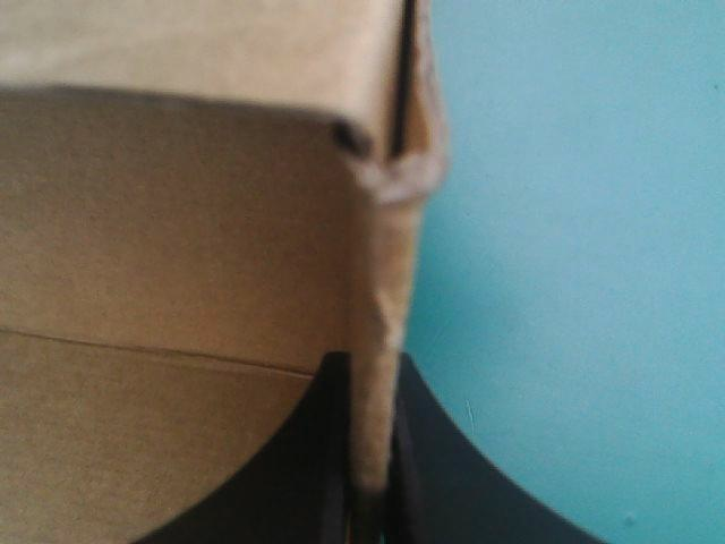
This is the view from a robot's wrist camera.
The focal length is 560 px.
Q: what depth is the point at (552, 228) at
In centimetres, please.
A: 22.2 centimetres.
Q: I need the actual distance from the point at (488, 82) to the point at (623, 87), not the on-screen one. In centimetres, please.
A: 5.1 centimetres.
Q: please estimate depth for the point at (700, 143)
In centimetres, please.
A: 21.6 centimetres.
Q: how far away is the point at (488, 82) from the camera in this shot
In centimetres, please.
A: 22.1 centimetres.
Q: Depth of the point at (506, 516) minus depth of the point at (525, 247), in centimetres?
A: -15.8 centimetres.
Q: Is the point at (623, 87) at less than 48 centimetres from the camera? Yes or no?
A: Yes.
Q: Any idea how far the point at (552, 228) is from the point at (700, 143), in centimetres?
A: 6.3 centimetres.
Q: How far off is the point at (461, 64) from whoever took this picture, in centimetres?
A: 22.2 centimetres.
